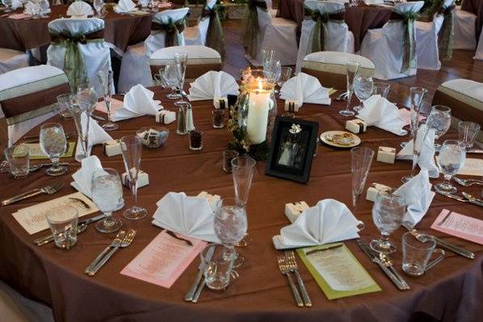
1. Estimate depth: the drinking glass located at (243, 185).
Around 1.77 m.
2. Estimate how far from the lens the fan-folded napkin located at (319, 226) is.
Somewhere near 1.74 m.
3. How far off is the stemmed glassware located at (133, 172) from whoever took this picture?
It's roughly 1.82 m from the lens.
4. Let me know the depth of the pink paper menu located at (163, 260).
Maybe 1.66 m.
5. Camera-to-white chair cover located at (143, 52) range?
Roughly 4.39 m.
